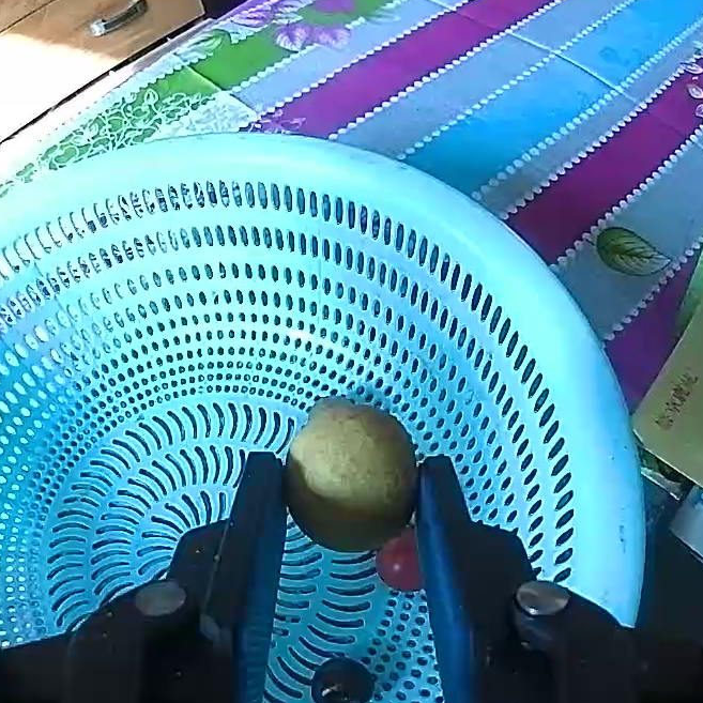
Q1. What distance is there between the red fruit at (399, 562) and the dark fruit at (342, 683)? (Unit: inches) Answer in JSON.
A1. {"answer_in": 2.3}

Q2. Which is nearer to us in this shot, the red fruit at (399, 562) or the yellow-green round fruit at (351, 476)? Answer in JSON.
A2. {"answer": "yellow-green round fruit"}

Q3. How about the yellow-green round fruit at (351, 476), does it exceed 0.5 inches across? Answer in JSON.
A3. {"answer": true}

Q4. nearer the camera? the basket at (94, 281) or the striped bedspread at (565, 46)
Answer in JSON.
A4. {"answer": "basket"}

